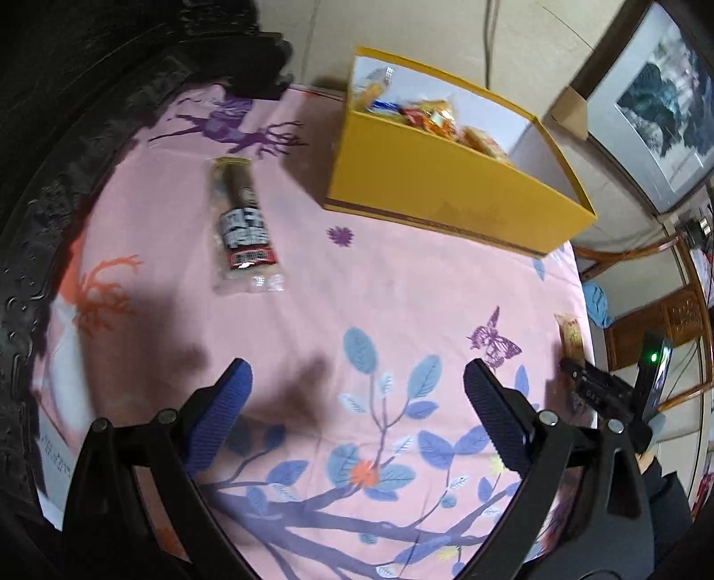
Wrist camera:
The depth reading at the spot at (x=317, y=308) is 9 inches.
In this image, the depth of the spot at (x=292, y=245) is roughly 10 inches.
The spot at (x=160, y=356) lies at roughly 7 inches from the camera.
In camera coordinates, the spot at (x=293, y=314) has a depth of 9 inches.
